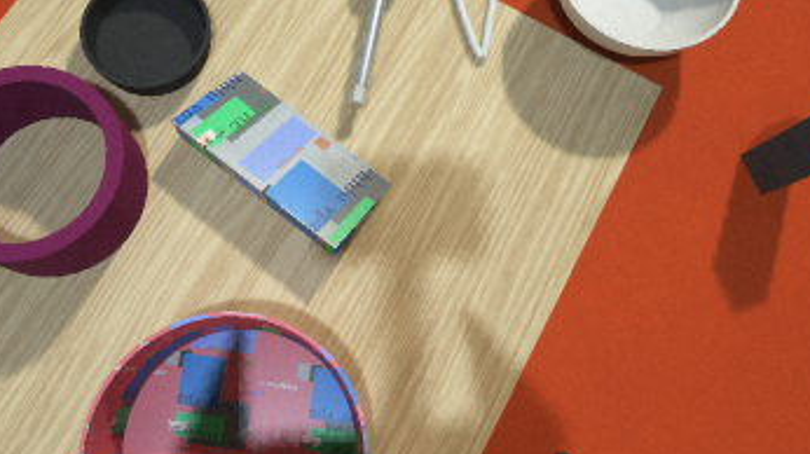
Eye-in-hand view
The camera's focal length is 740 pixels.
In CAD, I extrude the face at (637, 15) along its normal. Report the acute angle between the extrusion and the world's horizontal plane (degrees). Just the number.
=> 90
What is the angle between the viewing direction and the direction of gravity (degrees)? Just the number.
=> 13
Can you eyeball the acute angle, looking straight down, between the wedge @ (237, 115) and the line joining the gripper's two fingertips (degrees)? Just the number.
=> 40
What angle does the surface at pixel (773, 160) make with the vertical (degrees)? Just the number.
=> 0
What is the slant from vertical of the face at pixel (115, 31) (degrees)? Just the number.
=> 90
